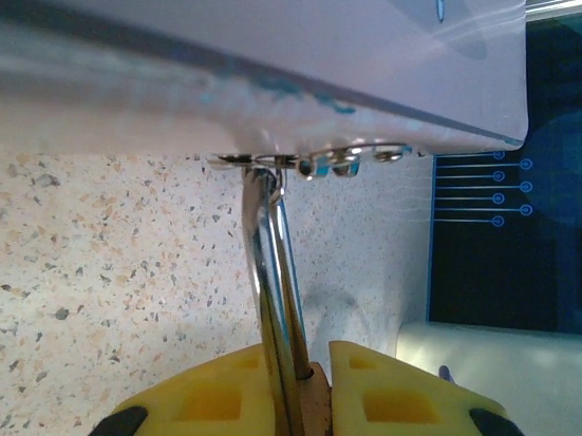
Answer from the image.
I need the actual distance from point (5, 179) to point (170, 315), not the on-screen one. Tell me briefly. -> About 7.1 centimeters apart.
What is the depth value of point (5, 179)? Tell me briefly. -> Point (5, 179) sits about 10.2 centimeters away.
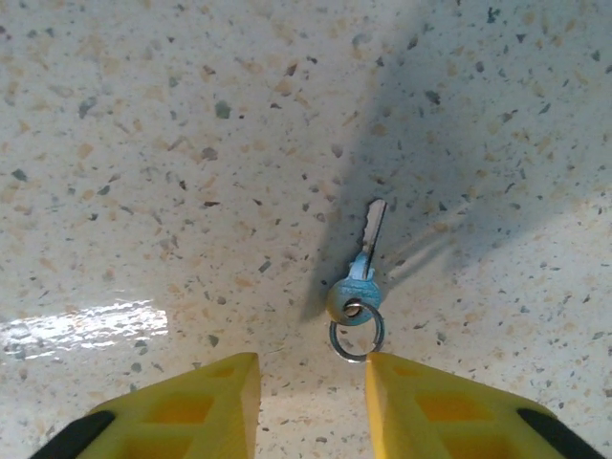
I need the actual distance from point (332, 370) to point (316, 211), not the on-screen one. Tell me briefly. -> About 4.6 centimeters apart.
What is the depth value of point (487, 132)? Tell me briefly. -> Point (487, 132) sits about 9.5 centimeters away.
